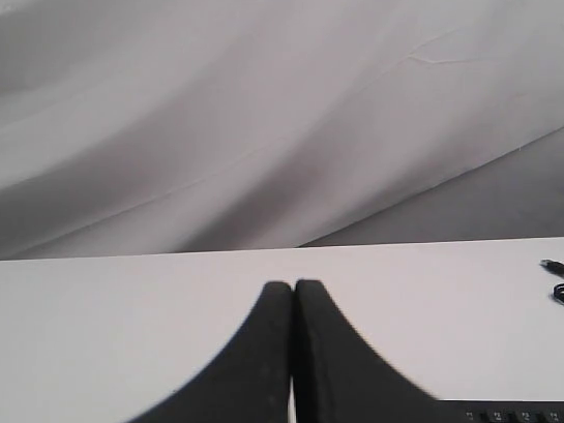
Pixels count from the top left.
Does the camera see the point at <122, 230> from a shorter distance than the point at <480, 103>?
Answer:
no
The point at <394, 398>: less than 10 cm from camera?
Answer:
yes
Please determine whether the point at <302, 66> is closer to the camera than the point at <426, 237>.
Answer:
yes
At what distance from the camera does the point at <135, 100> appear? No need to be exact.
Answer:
around 67 cm
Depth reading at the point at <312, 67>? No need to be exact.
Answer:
around 64 cm
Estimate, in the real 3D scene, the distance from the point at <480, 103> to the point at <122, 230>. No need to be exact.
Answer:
around 53 cm
